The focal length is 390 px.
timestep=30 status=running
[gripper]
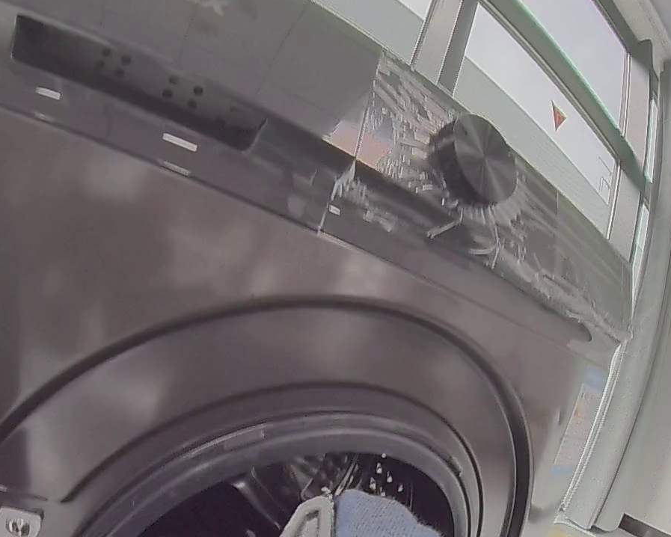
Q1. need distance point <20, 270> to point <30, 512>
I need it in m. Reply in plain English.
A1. Measured point to point, point <20, 270> and point <30, 512> are 0.121 m apart.

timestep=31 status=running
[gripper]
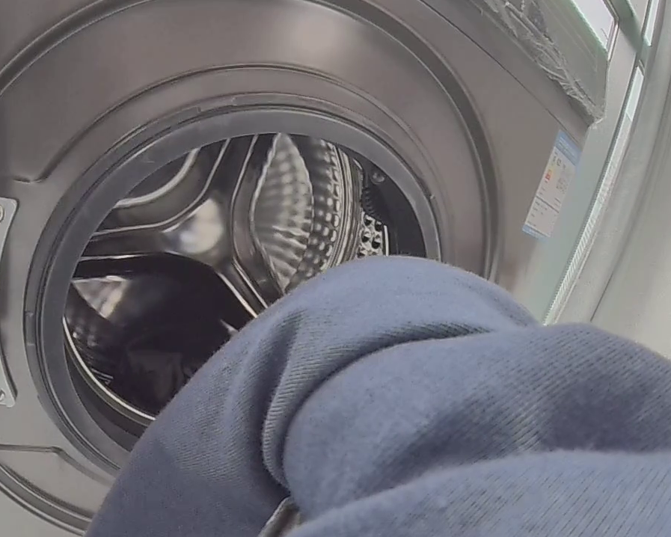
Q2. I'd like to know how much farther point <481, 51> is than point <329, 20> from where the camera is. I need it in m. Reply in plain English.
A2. Compared with point <329, 20>, point <481, 51> is farther from the lens by 0.052 m.

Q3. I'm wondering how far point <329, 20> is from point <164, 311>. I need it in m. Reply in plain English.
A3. A straight line from point <164, 311> to point <329, 20> would be 0.433 m long.

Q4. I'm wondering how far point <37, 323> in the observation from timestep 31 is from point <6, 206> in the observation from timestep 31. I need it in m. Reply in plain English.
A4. In the real scene, point <6, 206> in the observation from timestep 31 and point <37, 323> in the observation from timestep 31 are separated by 0.068 m, point to point.

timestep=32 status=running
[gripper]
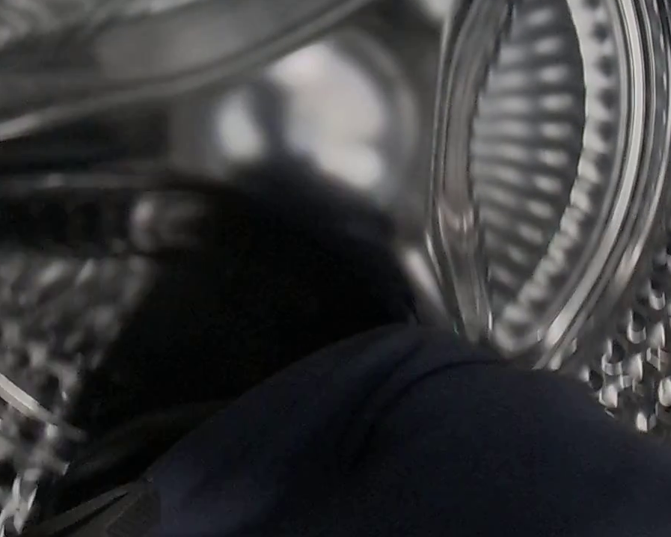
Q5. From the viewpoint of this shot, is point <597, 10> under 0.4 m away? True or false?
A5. True.

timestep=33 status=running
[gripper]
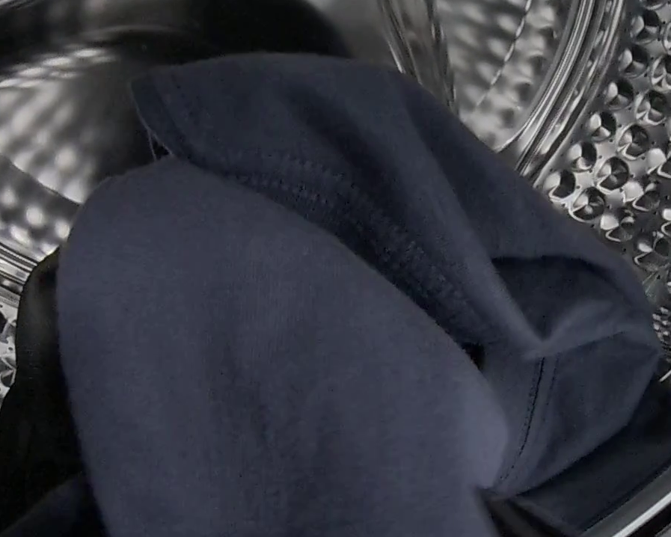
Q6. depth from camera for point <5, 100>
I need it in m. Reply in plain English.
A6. Seen from the camera, point <5, 100> lies at a depth of 0.150 m.

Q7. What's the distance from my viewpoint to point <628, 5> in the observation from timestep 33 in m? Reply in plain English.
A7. Relative to the camera, point <628, 5> in the observation from timestep 33 sits at a depth of 0.205 m.

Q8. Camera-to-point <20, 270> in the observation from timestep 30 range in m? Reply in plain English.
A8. The distance between the lens and point <20, 270> in the observation from timestep 30 is 0.135 m.

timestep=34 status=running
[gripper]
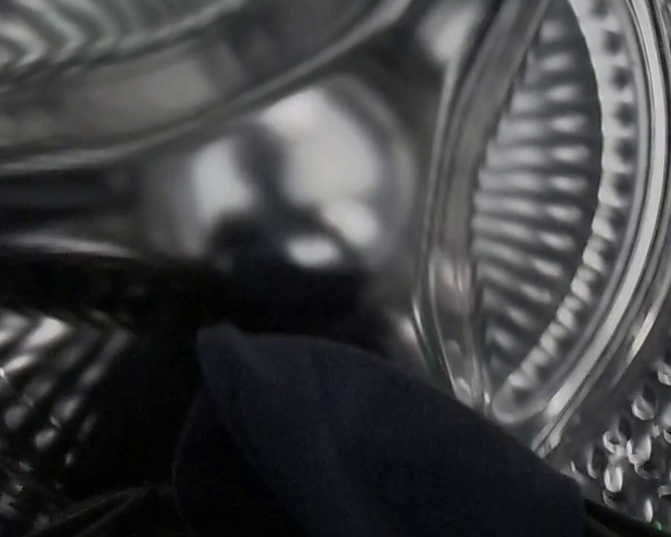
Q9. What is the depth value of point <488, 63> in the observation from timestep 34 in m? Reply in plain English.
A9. Point <488, 63> in the observation from timestep 34 is at a depth of 0.138 m.

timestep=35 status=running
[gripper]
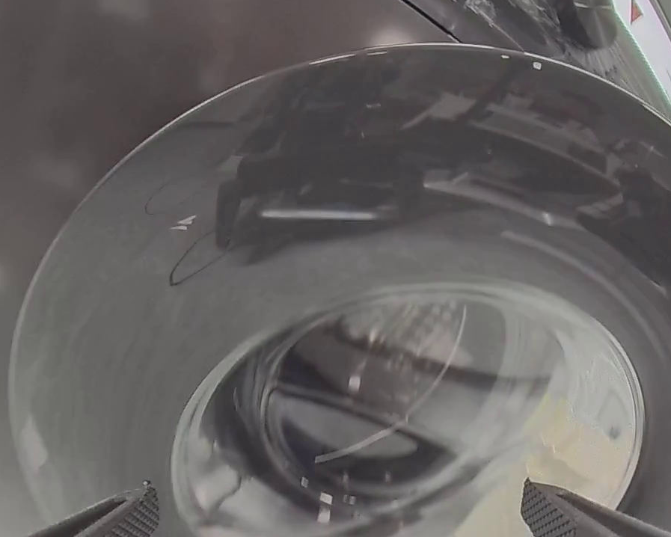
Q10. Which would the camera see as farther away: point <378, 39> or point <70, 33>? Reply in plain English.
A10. Measured from the camera, the farther of point <378, 39> and point <70, 33> is point <378, 39>.

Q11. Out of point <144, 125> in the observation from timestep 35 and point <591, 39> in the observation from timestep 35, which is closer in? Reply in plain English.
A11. From the camera's viewpoint, the closer of point <144, 125> in the observation from timestep 35 and point <591, 39> in the observation from timestep 35 is point <144, 125> in the observation from timestep 35.

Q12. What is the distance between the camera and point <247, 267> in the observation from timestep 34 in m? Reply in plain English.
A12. The estimated depth of point <247, 267> in the observation from timestep 34 from the camera is 0.132 m.

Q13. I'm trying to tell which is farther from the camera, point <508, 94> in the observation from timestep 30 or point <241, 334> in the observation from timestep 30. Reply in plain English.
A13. Given point <508, 94> in the observation from timestep 30 and point <241, 334> in the observation from timestep 30, the farther one from the lens is point <508, 94> in the observation from timestep 30.

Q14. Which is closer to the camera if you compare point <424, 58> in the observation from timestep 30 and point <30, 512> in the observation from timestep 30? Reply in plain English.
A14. Looking at point <424, 58> in the observation from timestep 30 and point <30, 512> in the observation from timestep 30, what sits nearer the lens is point <30, 512> in the observation from timestep 30.

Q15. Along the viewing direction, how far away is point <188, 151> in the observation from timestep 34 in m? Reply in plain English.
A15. The depth at point <188, 151> in the observation from timestep 34 is 0.120 m.

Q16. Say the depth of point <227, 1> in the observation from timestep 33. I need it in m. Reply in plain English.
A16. The range from the camera to point <227, 1> in the observation from timestep 33 is 0.147 m.

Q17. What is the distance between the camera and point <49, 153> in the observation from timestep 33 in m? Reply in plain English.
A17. From the lens, point <49, 153> in the observation from timestep 33 is about 0.181 m away.

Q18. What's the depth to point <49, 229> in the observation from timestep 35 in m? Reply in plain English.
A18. The range from the camera to point <49, 229> in the observation from timestep 35 is 0.158 m.

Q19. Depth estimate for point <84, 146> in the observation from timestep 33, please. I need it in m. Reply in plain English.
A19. Seen from the camera, point <84, 146> in the observation from timestep 33 lies at a depth of 0.183 m.

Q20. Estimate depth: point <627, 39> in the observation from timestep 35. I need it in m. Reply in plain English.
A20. Along the camera's viewing axis, point <627, 39> in the observation from timestep 35 is 0.237 m out.

